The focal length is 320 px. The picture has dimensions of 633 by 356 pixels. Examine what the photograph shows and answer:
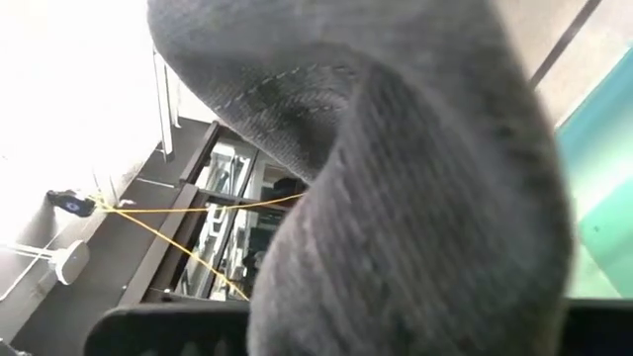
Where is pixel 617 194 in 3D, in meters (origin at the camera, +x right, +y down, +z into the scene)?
(0.231, 0.013, 0.251)

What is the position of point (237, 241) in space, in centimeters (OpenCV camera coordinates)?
(-120.0, 90.0, 450.2)

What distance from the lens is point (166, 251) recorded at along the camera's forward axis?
3.81 meters

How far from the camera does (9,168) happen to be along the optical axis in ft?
7.55

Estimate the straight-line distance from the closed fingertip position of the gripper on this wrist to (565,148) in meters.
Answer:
0.23

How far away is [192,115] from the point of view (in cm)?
532.3

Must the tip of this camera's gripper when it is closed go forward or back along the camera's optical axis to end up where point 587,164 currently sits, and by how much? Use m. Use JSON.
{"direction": "forward", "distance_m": 0.146}

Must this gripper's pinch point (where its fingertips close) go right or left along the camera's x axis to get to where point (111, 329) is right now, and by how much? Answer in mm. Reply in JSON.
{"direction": "left", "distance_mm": 34}

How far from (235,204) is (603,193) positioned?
192.54 inches

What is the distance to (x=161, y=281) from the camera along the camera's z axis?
360.6cm

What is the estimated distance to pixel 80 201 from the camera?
2952 mm

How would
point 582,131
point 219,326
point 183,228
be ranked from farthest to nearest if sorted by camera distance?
1. point 183,228
2. point 582,131
3. point 219,326

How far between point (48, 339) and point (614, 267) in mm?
3942

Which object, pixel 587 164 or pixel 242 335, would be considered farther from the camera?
pixel 587 164

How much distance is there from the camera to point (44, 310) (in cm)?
293.4

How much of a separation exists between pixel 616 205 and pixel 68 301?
403.2 centimetres

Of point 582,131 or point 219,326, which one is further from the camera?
point 582,131

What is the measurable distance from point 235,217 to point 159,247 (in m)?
1.19

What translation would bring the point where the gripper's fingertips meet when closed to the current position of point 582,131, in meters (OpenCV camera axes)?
(0.184, -0.053, 0.131)

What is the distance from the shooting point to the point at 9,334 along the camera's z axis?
8.988ft

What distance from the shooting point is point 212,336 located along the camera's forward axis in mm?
35

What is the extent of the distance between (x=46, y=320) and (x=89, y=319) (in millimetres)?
319

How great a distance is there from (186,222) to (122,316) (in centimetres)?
462.1

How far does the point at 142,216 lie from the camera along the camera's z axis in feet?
12.80

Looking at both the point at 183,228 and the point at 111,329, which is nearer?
the point at 111,329

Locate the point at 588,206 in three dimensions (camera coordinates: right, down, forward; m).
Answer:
(0.224, 0.024, 0.270)

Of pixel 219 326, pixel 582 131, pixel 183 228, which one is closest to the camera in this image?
pixel 219 326
